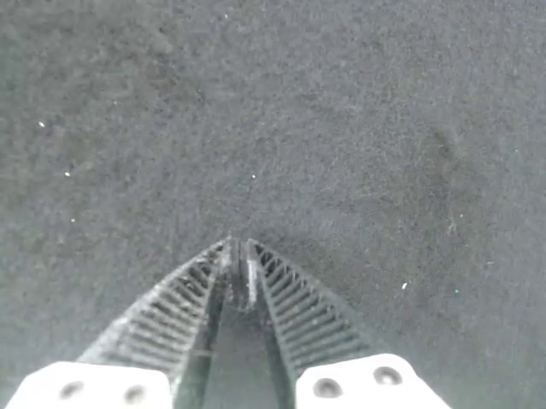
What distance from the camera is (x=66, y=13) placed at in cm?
12.9

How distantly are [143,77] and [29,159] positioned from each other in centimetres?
4.5

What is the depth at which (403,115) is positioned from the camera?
0.151 meters

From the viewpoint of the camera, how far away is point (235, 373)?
0.132m

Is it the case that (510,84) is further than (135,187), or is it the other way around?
(510,84)

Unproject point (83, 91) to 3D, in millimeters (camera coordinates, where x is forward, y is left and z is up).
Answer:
(130, 62, 36)

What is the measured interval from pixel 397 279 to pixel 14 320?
129mm

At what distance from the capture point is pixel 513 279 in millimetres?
154

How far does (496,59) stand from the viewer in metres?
0.161

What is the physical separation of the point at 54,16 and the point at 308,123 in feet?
0.304

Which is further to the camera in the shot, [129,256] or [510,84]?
[510,84]

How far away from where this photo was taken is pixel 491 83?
0.159 meters

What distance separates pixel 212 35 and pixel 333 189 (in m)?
0.070

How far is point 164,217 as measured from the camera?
0.131m

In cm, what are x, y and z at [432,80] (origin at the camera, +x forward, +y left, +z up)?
(15.4, -6.5, 4.7)

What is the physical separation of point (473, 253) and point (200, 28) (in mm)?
133

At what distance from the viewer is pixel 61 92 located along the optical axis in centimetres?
12.8

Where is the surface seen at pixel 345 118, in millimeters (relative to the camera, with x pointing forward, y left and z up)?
(146, -29, 31)

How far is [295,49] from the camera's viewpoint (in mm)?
144

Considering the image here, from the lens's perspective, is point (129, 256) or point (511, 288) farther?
point (511, 288)

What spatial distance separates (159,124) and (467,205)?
0.120 m
